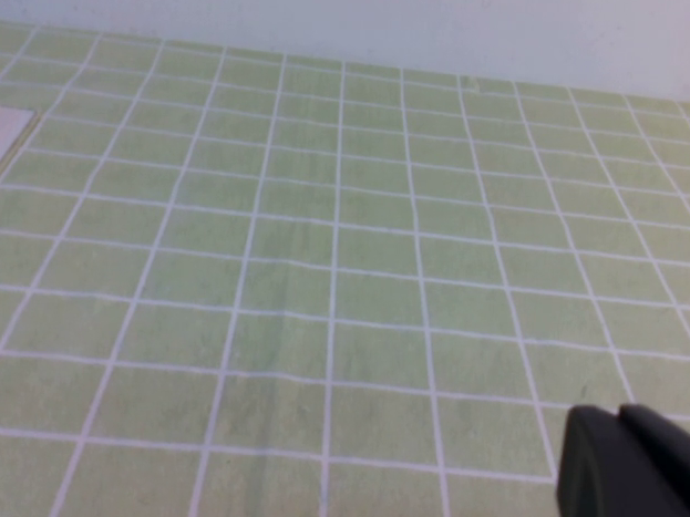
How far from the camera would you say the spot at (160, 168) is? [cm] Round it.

36 cm.

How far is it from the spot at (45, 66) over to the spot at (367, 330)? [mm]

271 mm.

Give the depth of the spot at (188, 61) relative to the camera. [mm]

452 mm.

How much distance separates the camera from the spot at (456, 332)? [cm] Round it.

32 cm.

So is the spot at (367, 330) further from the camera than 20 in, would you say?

No.

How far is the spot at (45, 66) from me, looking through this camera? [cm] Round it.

42 cm.

